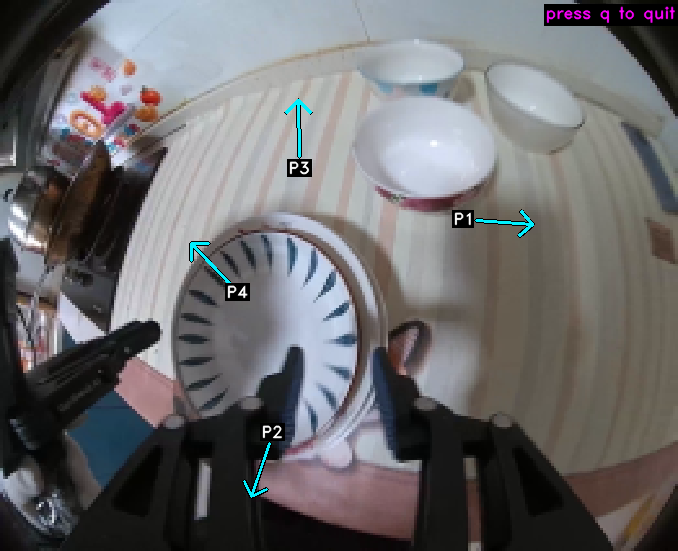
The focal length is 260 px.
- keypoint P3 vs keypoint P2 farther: keypoint P3
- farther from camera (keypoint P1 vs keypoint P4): keypoint P4
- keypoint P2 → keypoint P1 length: 25.6 centimeters
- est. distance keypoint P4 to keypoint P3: 24.9 centimeters
